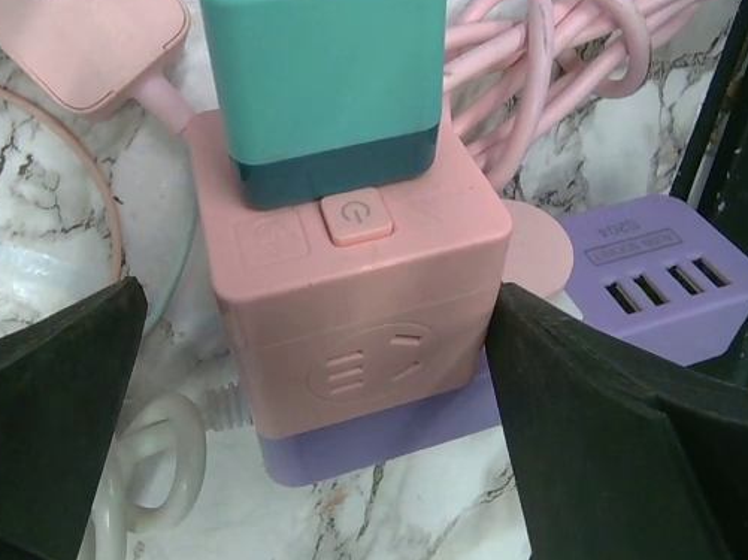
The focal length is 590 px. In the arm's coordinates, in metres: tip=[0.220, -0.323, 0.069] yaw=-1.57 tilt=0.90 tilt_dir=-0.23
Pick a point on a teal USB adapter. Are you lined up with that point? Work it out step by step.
Teal USB adapter: at (324, 11)
Going straight down, the gripper lands at: (314, 297)
Gap right in the image: about -0.013 m
Gap up in the image: about 0.052 m
Image right, in the arm's axes = (cos(yaw), sin(yaw)) = (cos(-1.57), sin(-1.57)) = (0.001, -1.000)
Image up, in the arm's axes = (-sin(yaw), cos(yaw)) = (1.000, 0.001)
Move = gap right * image right + gap up * image up = -0.013 * (0.001, -1.000) + 0.052 * (1.000, 0.001) = (0.052, 0.013) m
Target = tip + move = (0.220, -0.323) + (0.052, 0.013) = (0.272, -0.310) m
Length of the move = sqrt(0.052^2 + 0.013^2) = 0.054 m
Lined up (within 0.02 m)? 0.054 >= 0.02, so no
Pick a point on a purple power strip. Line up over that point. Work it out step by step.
Purple power strip: at (659, 282)
Going straight down, the gripper lands at: (314, 297)
Gap right in the image: about 0.107 m
Gap up in the image: about 0.001 m
Image right, in the arm's axes = (cos(yaw), sin(yaw)) = (cos(-1.57), sin(-1.57)) = (0.001, -1.000)
Image up, in the arm's axes = (-sin(yaw), cos(yaw)) = (1.000, 0.001)
Move = gap right * image right + gap up * image up = 0.107 * (0.001, -1.000) + 0.001 * (1.000, 0.001) = (0.001, -0.107) m
Target = tip + move = (0.220, -0.323) + (0.001, -0.107) = (0.221, -0.430) m
Length of the move = sqrt(0.001^2 + (-0.107)^2) = 0.107 m
Lined up to begin with (within 0.02 m)? 0.107 >= 0.02, so no
